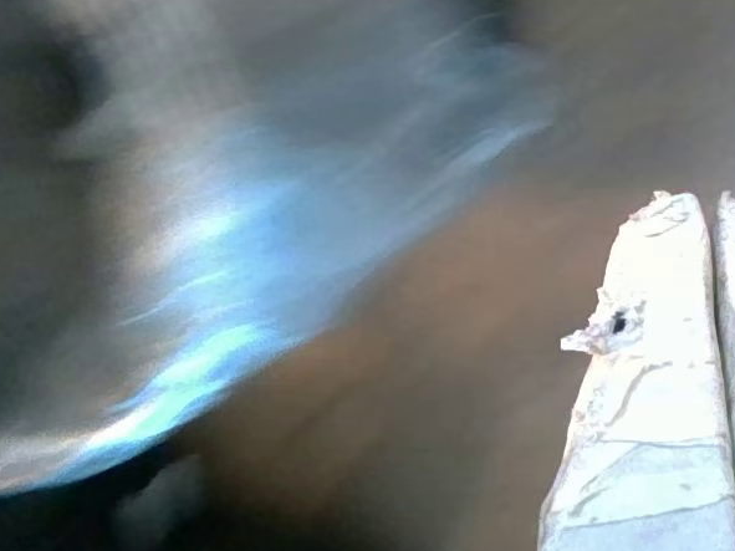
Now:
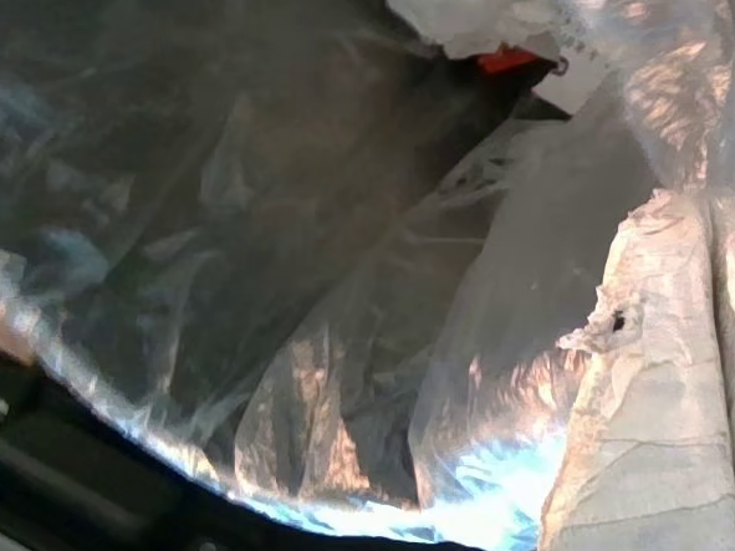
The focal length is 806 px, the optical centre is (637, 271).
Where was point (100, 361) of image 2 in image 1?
out of view
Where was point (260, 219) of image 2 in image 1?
out of view
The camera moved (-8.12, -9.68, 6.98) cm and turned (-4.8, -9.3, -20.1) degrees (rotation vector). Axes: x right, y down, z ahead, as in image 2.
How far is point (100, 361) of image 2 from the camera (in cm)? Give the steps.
Same point in image 1: out of view, so can't triangulate
Estimated depth ≈ 18.9 cm
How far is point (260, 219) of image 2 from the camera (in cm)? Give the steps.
Same point in image 1: out of view, so can't triangulate
Estimated depth ≈ 23.9 cm
